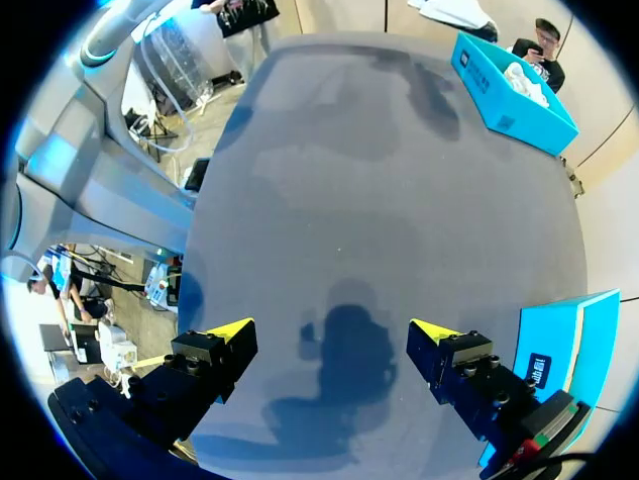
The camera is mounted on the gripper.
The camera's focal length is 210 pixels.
[INFO] depth to the spot at <186, 323>: 328 millimetres
[INFO] the spot at <468, 339> camera distance: 63 millimetres
[INFO] 3D dist the spot at <379, 76> to the spot at <432, 406>: 730 millimetres
[INFO] the spot at <481, 285> depth estimate: 265 millimetres
[INFO] farther from camera (the spot at <379, 76> vs the spot at <389, 198>): the spot at <379, 76>
